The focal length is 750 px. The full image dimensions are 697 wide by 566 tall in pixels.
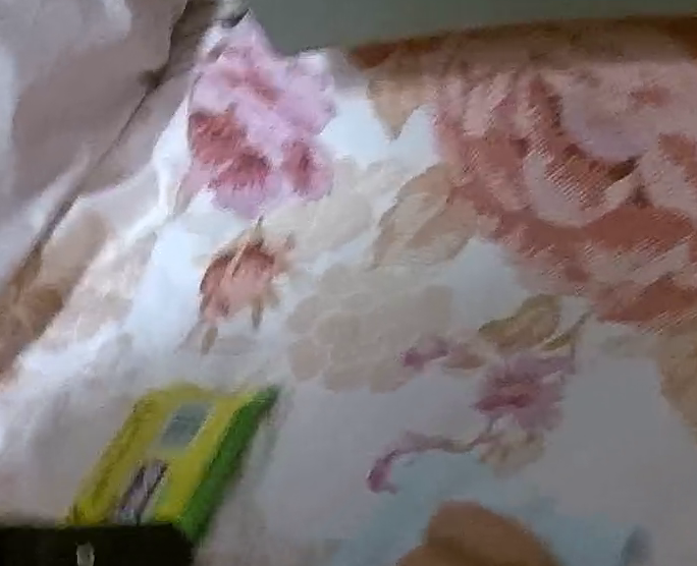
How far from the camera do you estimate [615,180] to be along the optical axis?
0.22 metres

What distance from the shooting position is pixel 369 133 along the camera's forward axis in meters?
0.29

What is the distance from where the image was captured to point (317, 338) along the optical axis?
0.840ft

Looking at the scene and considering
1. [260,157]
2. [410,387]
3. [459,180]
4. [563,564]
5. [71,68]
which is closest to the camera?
[563,564]

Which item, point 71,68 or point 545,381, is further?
point 71,68

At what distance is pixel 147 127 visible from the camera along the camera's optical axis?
41.2 cm

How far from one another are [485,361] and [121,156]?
0.26 metres

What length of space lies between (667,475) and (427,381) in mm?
79

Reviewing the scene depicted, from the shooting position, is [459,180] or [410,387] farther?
[459,180]

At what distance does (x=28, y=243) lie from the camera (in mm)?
347

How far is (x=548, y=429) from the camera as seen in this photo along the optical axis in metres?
0.19

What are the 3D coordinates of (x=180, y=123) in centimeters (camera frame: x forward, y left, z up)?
(39.8, 9.0, 8.8)

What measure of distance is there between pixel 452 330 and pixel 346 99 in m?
0.12

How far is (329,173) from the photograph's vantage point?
0.31m

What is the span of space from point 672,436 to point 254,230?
0.19m

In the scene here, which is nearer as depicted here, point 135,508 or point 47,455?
point 135,508

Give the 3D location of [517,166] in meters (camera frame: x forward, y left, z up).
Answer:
(0.246, -0.055, 0.040)

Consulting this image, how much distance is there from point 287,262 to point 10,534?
0.555ft

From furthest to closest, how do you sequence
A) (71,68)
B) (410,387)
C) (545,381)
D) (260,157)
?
(71,68) → (260,157) → (410,387) → (545,381)

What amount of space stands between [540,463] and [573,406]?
18mm

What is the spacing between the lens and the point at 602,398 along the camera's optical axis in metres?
0.19

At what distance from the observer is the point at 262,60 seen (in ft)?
1.06

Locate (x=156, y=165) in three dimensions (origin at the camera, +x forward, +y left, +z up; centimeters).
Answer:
(40.0, 10.4, 6.6)
